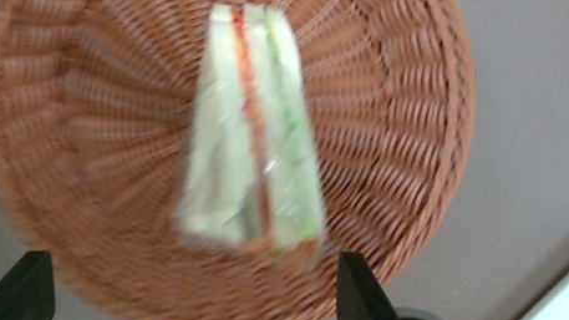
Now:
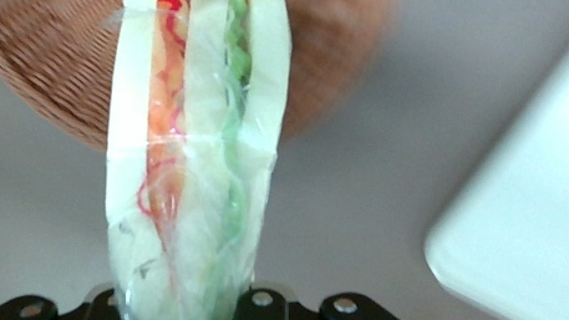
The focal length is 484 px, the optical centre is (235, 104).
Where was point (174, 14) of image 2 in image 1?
moved
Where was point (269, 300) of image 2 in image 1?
on the gripper
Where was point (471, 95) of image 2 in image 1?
[472, 293]
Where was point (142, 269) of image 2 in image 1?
moved
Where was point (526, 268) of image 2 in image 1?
out of view
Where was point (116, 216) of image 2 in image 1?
moved
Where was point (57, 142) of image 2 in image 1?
hidden
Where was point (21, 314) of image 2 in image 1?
on the gripper
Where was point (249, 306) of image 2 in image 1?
on the gripper
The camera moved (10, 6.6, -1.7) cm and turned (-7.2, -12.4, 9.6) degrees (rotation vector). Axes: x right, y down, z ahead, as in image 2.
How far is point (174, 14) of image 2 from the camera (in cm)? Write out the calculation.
Same point in image 1: it moved, so can't triangulate
Depth by eye ≈ 14.6 cm
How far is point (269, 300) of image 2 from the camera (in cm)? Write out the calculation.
Same point in image 1: it moves with the camera, so can't triangulate
Depth by eye ≈ 11.5 cm
